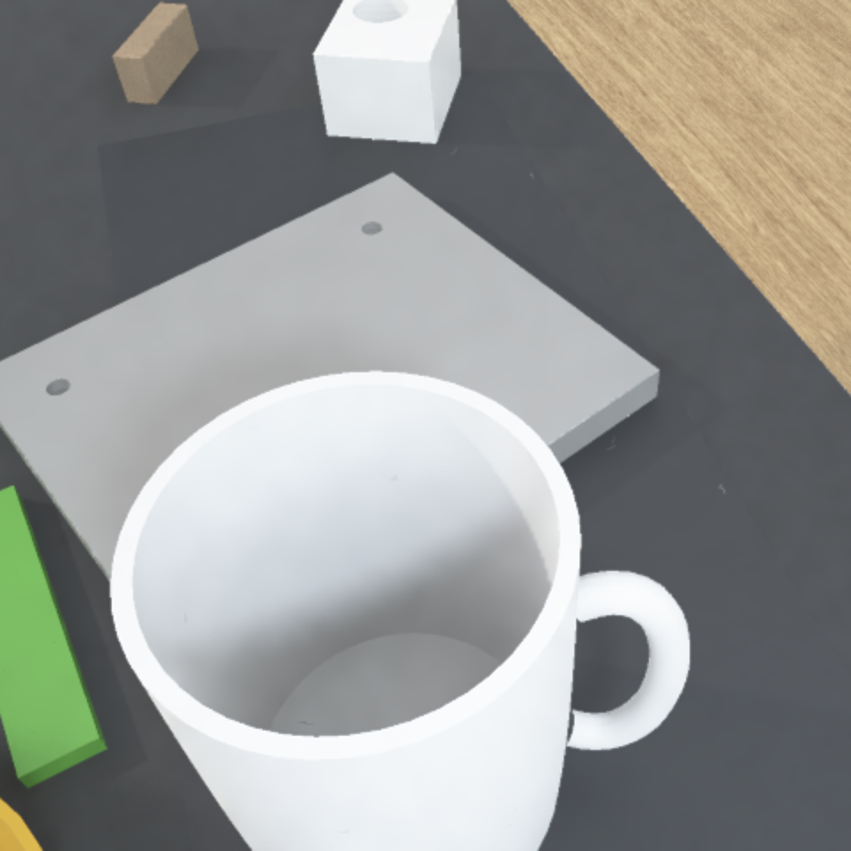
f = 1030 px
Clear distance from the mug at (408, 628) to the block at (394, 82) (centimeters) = 28.3
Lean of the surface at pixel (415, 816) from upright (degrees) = 0
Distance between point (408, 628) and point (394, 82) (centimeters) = 29.3
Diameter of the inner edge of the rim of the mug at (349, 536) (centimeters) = 9.0
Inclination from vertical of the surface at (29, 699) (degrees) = 90
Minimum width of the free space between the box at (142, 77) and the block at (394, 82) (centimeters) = 9.8
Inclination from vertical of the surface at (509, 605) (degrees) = 2
